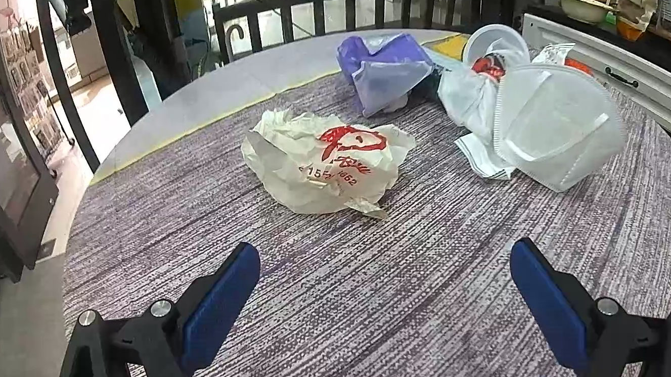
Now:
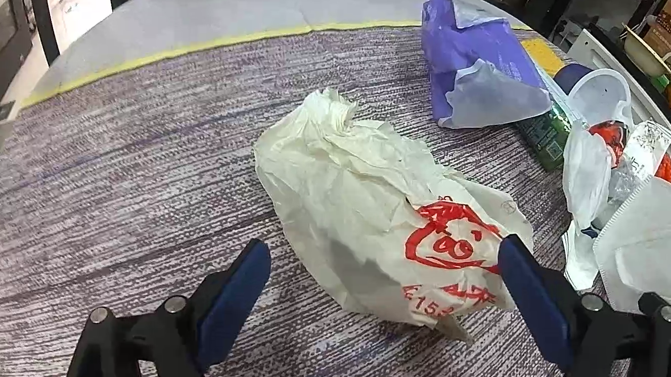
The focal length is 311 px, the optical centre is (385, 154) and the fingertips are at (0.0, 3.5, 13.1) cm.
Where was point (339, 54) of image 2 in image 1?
[295, 101]
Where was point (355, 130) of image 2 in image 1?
[291, 121]
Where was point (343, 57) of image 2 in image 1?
[298, 102]
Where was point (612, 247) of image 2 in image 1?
[505, 135]
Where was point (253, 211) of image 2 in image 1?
[249, 187]
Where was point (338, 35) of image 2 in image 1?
[294, 91]
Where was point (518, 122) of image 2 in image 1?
[415, 91]
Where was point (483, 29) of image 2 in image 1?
[390, 46]
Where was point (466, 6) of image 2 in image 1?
[373, 37]
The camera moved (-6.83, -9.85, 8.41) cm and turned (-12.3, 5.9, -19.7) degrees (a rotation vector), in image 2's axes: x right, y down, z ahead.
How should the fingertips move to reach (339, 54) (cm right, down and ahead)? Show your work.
Match in image 1: (295, 101)
Lens distortion: small
Corrected for the turn = (295, 101) rotated by (12.3, -5.9, 19.7) degrees = (290, -10)
Disparity in y = -10 - 54 = -64 px
Pixels from centre = -10 - 154 = -164 px
Depth = (focal length · move down - pixels from centre · move ahead) / disparity = (311 · (-9.85) - (-164) · 8.41) / (-64) = (-3063.35 - (-1379.24)) / (-64) = -1684.11 / (-64) = 26.3 cm
Right of the camera ≈ -4.0 cm
Down from the camera ≈ -8.8 cm
Offset = (right, down, depth) - fingertips = (-4.0, -8.8, 26.3) - (0.0, 3.5, 13.1) = (-4.0, -12.3, 13.2) cm
Between the fingers? no
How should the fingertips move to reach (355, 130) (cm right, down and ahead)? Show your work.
Match in image 1: (291, 121)
Lens distortion: small
Corrected for the turn = (291, 121) rotated by (12.3, -5.9, 19.7) degrees = (279, 10)
Disparity in y = 10 - 130 = -120 px
Pixels from centre = 10 - 154 = -144 px
Depth = (focal length · move down - pixels from centre · move ahead) / disparity = (311 · (-9.85) - (-144) · 8.41) / (-120) = (-3063.35 - (-1211.04)) / (-120) = -1852.31 / (-120) = 15.4 cm
Right of the camera = (x - centre x) · depth / focal length = (355 - 385) · 15.4 / 311 = -1.5 cm
Down from the camera = (y - centre y) · depth / focal length = (130 - 154) · 15.4 / 311 = -1.2 cm
Offset = (right, down, depth) - fingertips = (-1.5, -1.2, 15.4) - (0.0, 3.5, 13.1) = (-1.5, -4.7, 2.3) cm
Between the fingers? no
